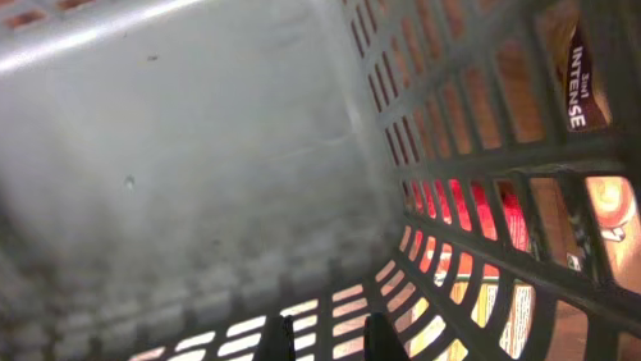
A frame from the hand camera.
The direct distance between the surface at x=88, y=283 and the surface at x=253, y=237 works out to 12.5 cm.
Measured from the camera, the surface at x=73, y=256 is 30.1 cm away.
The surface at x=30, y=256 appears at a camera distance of 30.1 cm.
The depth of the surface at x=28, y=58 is 29.0 cm.
